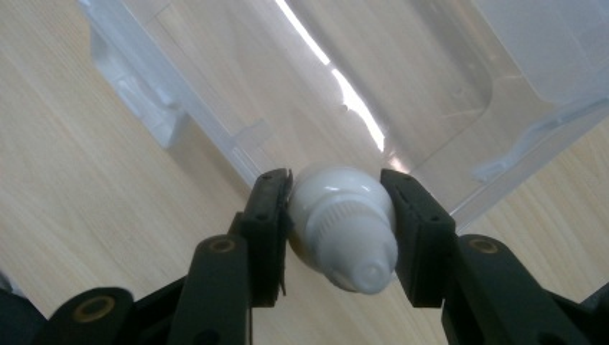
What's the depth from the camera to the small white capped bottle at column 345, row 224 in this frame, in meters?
0.073 meters

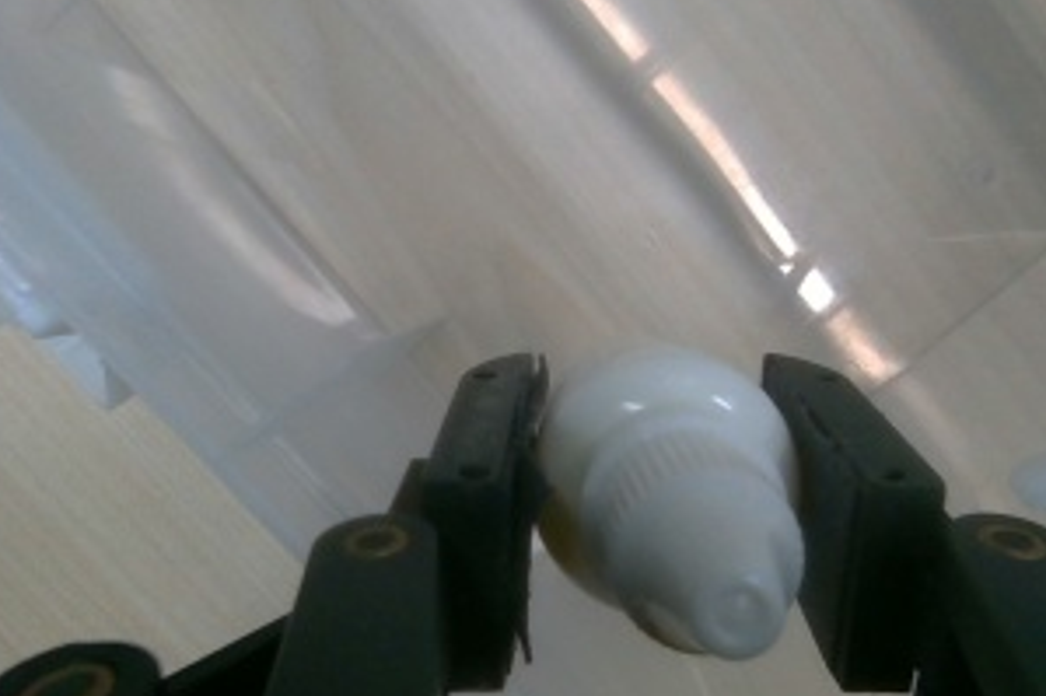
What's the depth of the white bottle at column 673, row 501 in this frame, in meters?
0.073 meters

